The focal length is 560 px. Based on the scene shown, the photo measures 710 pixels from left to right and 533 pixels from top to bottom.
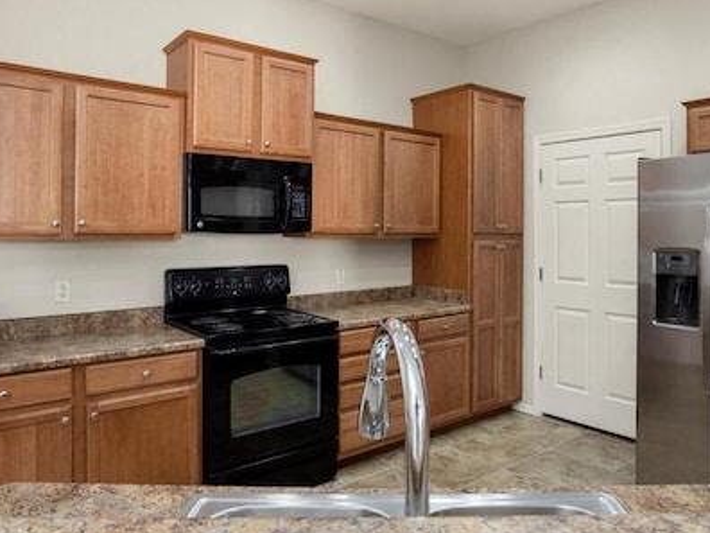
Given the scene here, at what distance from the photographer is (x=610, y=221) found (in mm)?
3676

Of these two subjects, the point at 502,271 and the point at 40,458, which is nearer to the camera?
the point at 40,458

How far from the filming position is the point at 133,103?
9.33 ft

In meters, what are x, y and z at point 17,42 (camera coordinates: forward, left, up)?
(2.86, 1.66, 1.11)

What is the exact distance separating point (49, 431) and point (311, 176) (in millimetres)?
1840

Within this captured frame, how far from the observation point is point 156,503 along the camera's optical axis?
114 centimetres

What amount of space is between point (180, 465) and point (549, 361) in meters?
2.67

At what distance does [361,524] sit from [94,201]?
8.24 ft

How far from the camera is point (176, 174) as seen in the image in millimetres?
2982

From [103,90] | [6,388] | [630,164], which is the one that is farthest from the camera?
[630,164]

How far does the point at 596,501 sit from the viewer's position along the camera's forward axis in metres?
1.10

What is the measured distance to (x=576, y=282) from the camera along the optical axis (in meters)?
3.92

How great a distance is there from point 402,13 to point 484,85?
3.19 ft

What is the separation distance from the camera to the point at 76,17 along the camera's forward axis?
2999 millimetres

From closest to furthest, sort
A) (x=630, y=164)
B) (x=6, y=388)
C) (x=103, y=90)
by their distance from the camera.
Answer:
(x=6, y=388) < (x=103, y=90) < (x=630, y=164)

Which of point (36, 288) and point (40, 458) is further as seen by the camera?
point (36, 288)

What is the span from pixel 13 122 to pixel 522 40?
11.3 feet

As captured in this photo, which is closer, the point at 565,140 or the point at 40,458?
the point at 40,458

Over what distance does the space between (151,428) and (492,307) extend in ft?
8.00

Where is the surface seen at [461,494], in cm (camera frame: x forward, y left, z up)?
(115, -22, -46)

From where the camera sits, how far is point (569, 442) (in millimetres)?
3714

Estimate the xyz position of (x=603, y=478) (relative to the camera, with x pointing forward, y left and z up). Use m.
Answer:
(3.17, -1.43, -1.21)

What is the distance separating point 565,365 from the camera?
403cm
